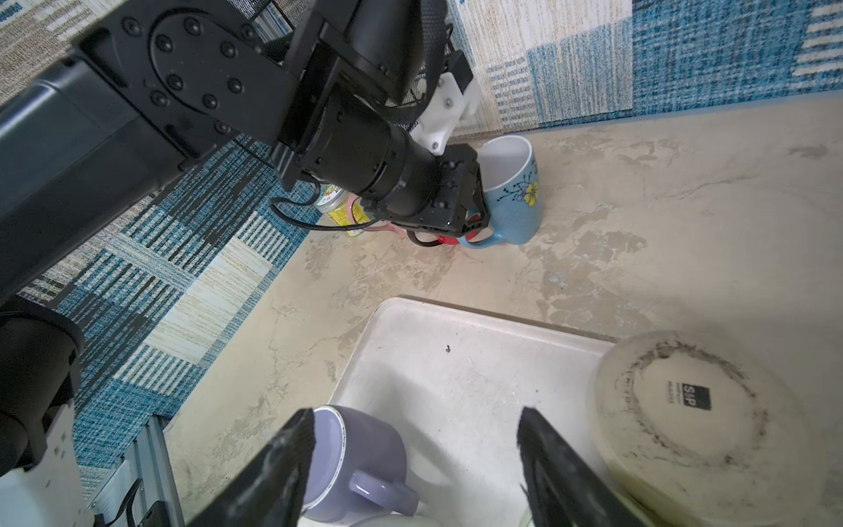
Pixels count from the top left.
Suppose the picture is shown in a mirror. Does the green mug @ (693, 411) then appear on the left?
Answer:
yes
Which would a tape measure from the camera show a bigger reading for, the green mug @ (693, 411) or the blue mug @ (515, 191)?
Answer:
the blue mug
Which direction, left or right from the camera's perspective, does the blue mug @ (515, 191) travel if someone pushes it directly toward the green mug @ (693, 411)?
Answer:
right
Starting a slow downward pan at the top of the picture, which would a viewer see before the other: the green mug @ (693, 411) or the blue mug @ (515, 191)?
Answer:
the blue mug
